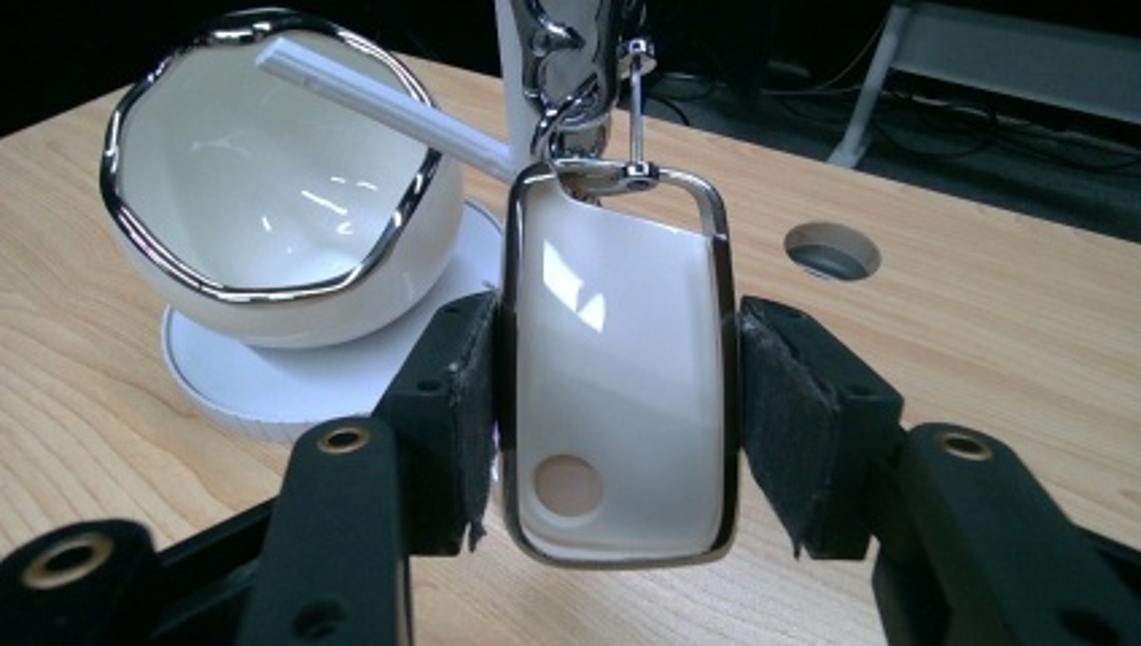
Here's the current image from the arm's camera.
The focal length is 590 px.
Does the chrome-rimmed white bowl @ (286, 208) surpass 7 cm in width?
Yes.
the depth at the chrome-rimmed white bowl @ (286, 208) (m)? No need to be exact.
0.28 m.
